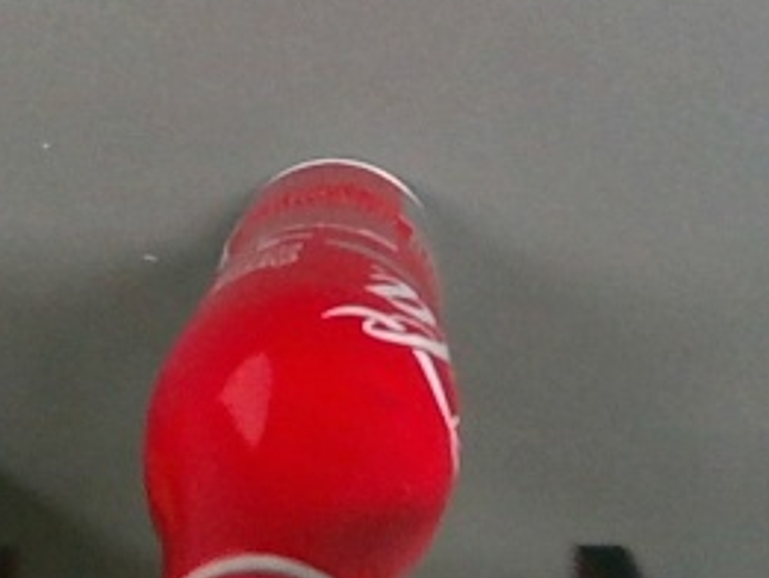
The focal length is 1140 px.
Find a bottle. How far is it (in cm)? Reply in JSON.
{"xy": [296, 426], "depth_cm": 16.2}
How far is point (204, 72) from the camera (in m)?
0.281
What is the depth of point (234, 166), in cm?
28.7
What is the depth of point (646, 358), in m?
0.297
